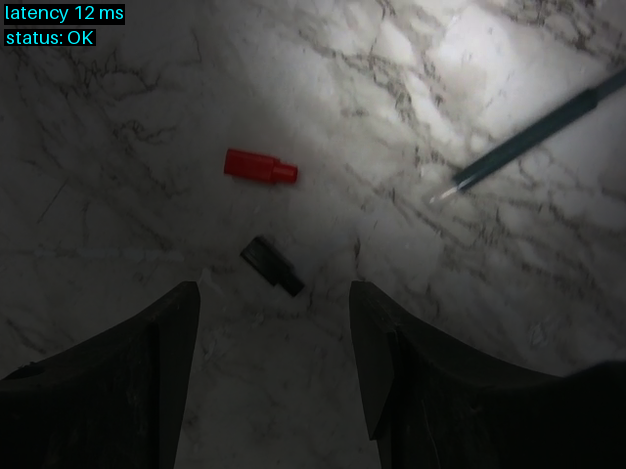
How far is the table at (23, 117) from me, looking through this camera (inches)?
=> 8.8
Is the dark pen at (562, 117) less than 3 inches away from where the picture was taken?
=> no
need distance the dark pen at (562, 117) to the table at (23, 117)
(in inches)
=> 10.5
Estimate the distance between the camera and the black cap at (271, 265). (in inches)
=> 7.9
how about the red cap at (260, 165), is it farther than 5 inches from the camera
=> yes
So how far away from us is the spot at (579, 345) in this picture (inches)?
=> 7.7
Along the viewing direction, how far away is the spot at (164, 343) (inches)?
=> 4.1
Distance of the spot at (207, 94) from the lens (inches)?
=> 8.2
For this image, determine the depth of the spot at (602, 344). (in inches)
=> 7.6
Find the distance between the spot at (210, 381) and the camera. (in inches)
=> 8.7
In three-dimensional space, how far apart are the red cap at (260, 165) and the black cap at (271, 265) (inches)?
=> 1.8
